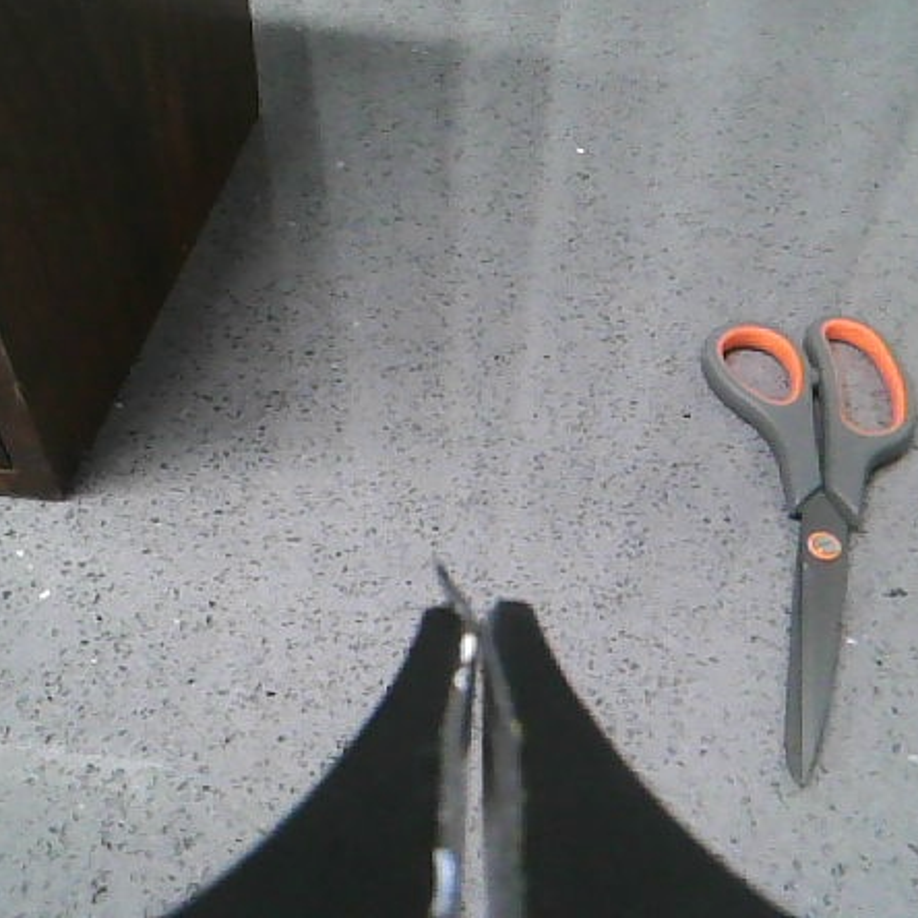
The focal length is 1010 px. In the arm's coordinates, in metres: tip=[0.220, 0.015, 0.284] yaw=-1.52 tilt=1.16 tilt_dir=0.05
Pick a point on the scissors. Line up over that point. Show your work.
Scissors: pixel (830, 453)
Where the gripper would land: below the image
Error right in the image ≈ 0.126 m
Error up in the image ≈ 0.182 m
Image right, in the arm's axes = (cos(yaw), sin(yaw)) = (cos(-1.52), sin(-1.52)) = (0.051, -0.999)
Image up, in the arm's axes = (-sin(yaw), cos(yaw)) = (0.999, 0.051)
Move = error right · image right + error up · image up = 0.126 · (0.051, -0.999) + 0.182 · (0.999, 0.051) = (0.188, -0.117) m
New position = tip + move = (0.220, 0.015) + (0.188, -0.117) = (0.408, -0.102) m
Distance to move = √(0.188² + (-0.117)²) = 0.221 m
Lined up already (within 0.02 m)? 0.221 ≥ 0.02, so no
